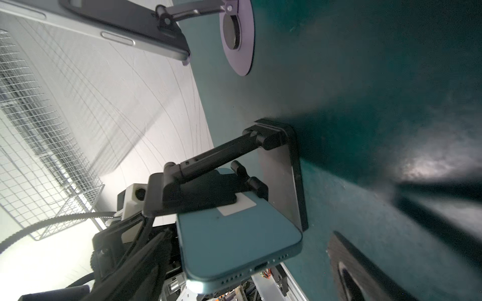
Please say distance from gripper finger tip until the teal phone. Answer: ~7 millimetres
